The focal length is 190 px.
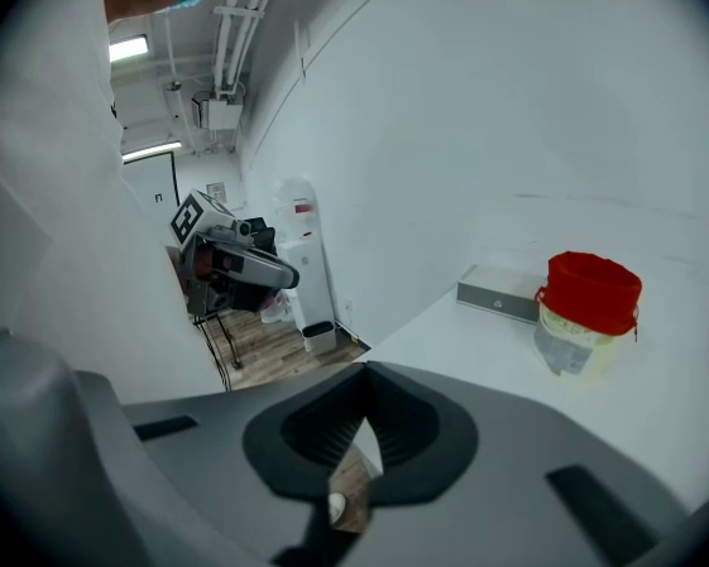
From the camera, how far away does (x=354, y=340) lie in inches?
56.82

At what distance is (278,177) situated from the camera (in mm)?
1705

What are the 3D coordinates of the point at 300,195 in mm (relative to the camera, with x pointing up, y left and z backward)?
(613, 386, -1230)

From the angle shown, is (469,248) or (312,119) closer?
(469,248)

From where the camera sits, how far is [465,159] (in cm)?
46.4

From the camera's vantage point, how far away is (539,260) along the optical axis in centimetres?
39.3

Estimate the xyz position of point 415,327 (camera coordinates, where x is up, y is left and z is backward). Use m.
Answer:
(-0.110, -0.148, -0.452)

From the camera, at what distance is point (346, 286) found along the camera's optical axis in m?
1.302

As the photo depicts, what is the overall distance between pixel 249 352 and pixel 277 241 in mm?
956

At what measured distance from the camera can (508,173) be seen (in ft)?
1.258

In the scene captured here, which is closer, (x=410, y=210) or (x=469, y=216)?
(x=469, y=216)

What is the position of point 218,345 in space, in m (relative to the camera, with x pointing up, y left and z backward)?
(-0.604, 1.300, -1.589)

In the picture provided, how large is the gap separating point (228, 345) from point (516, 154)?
7.306 ft

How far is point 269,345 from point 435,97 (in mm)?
1886

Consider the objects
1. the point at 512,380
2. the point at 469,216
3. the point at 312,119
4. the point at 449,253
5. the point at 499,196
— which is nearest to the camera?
the point at 512,380

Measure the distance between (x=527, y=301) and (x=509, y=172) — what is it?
1.156 ft

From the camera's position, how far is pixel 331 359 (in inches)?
52.04

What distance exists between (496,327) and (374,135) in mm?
857

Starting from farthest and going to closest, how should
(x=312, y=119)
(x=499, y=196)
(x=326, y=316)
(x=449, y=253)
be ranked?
(x=326, y=316) > (x=312, y=119) > (x=449, y=253) > (x=499, y=196)

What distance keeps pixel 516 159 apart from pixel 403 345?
0.571 meters

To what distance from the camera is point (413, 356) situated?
1.197 feet

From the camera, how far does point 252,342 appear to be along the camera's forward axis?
5.266 ft

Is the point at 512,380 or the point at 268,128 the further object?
the point at 268,128
